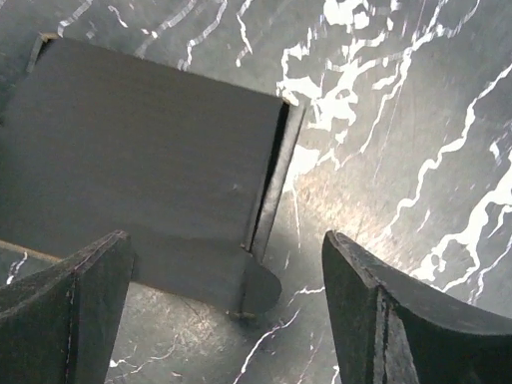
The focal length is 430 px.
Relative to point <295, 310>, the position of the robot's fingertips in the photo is higher.
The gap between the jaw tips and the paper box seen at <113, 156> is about 105 mm.
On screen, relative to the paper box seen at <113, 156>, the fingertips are lower.
